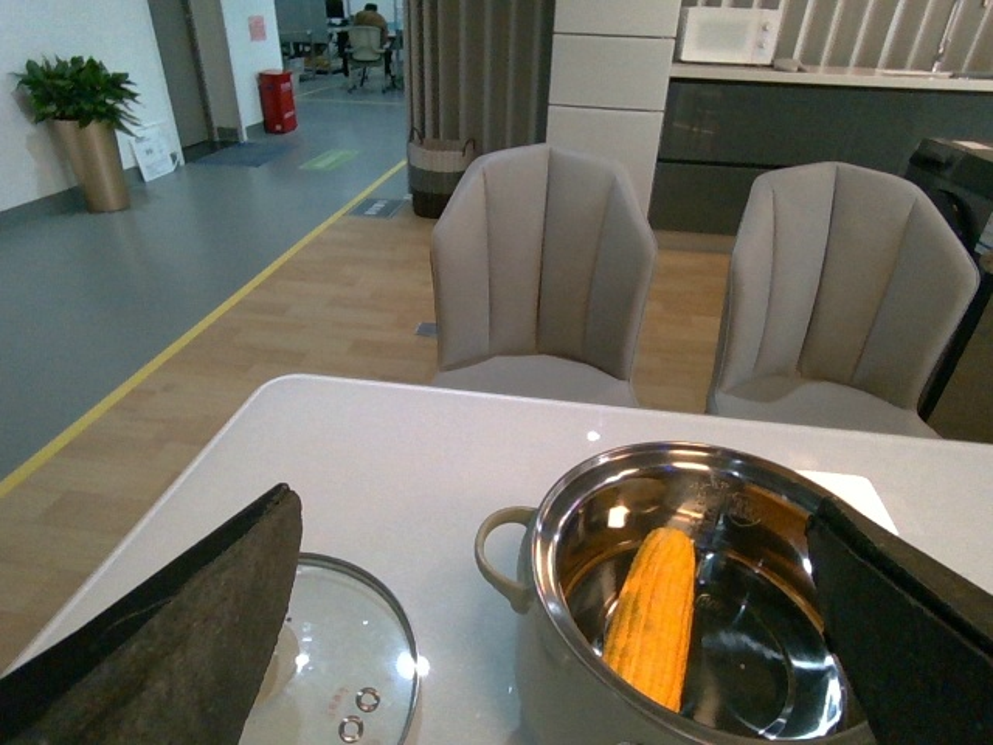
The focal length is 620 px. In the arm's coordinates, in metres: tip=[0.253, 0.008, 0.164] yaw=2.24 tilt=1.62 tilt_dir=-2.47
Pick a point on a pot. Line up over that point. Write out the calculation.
Pot: pixel (543, 683)
Spot straight below the gripper: below the picture
Error right in the picture ≈ 0.027 m
Error up in the picture ≈ 0.158 m
Picture right, in the arm's axes = (cos(yaw), sin(yaw)) = (cos(2.24), sin(2.24)) = (-0.620, 0.784)
Picture up, in the arm's axes = (-sin(yaw), cos(yaw)) = (-0.784, -0.620)
Move = error right * picture right + error up * picture up = 0.027 * (-0.620, 0.784) + 0.158 * (-0.784, -0.620) = (-0.141, -0.077) m
Target = tip + move = (0.253, 0.008) + (-0.141, -0.077) = (0.112, -0.069) m
Distance to move = sqrt((-0.141)^2 + (-0.077)^2) = 0.161 m
Lined up before moving (within 0.02 m)? 0.161 >= 0.02, so no
